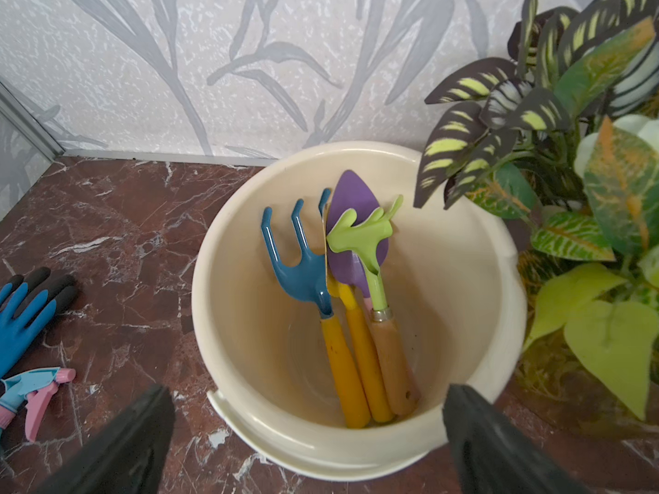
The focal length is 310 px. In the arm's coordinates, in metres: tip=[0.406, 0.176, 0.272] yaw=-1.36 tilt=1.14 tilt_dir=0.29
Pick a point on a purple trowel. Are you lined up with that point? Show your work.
Purple trowel: at (352, 195)
Spot straight below the gripper: (336, 432)
Offset right in the picture ~ 0.021 m
Offset up in the picture ~ 0.174 m
Picture right, in the arm's axes = (cos(yaw), sin(yaw)) = (cos(-1.36), sin(-1.36)) = (0.209, -0.978)
Picture up, in the arm's axes = (-sin(yaw), cos(yaw)) = (0.978, 0.209)
Move = offset right * picture right + offset up * picture up = 0.021 * (0.209, -0.978) + 0.174 * (0.978, 0.209) = (0.175, 0.016) m
Target = tip + move = (0.406, 0.176) + (0.175, 0.016) = (0.581, 0.192) m
Distance to move = sqrt(0.175**2 + 0.016**2) = 0.176 m
Lined up (within 0.02 m)? 0.176 >= 0.02, so no
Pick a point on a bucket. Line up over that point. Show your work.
Bucket: at (454, 291)
Spot straight below the gripper: (336, 432)
Offset right in the picture ~ 0.095 m
Offset up in the picture ~ 0.097 m
Picture right, in the arm's axes = (cos(yaw), sin(yaw)) = (cos(-1.36), sin(-1.36)) = (0.209, -0.978)
Picture up, in the arm's axes = (-sin(yaw), cos(yaw)) = (0.978, 0.209)
Move = offset right * picture right + offset up * picture up = 0.095 * (0.209, -0.978) + 0.097 * (0.978, 0.209) = (0.115, -0.073) m
Target = tip + move = (0.406, 0.176) + (0.115, -0.073) = (0.521, 0.103) m
Distance to move = sqrt(0.115**2 + (-0.073)**2) = 0.136 m
Lined up to begin with (within 0.02 m)? 0.136 >= 0.02, so no
